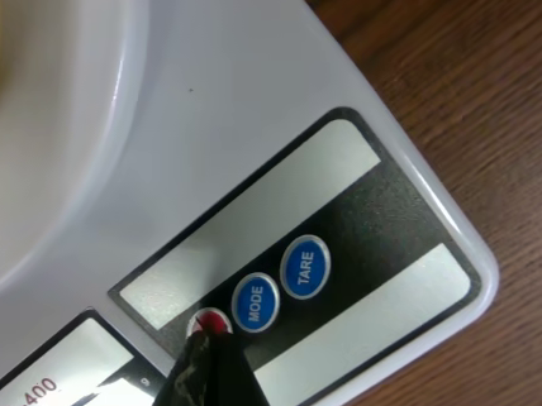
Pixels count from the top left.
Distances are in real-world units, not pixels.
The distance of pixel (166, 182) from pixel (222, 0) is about 1.5 in.
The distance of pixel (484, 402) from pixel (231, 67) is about 4.5 in.
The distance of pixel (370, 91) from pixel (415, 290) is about 1.8 in.
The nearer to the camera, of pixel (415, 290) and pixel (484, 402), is pixel (415, 290).
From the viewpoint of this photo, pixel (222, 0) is 3.2 in away.
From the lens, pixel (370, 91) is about 3.4 in away.
